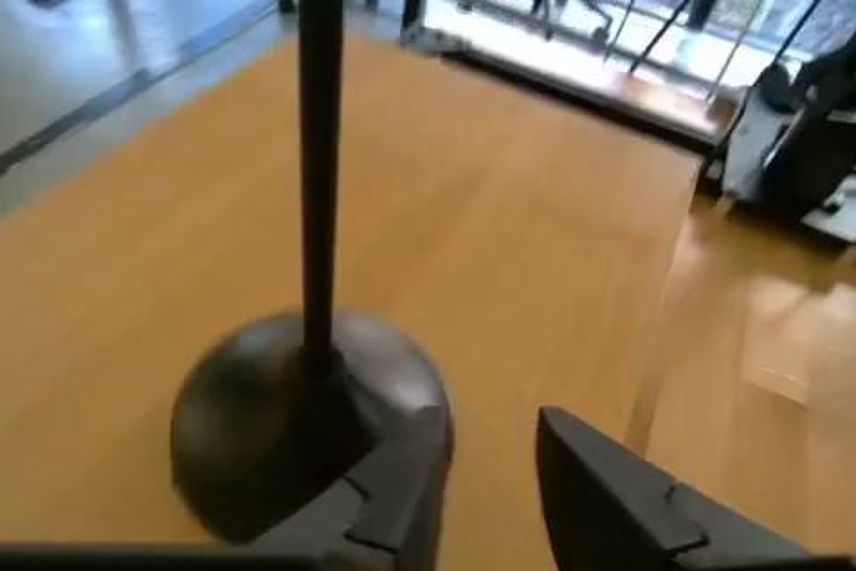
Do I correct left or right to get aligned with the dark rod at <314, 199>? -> left
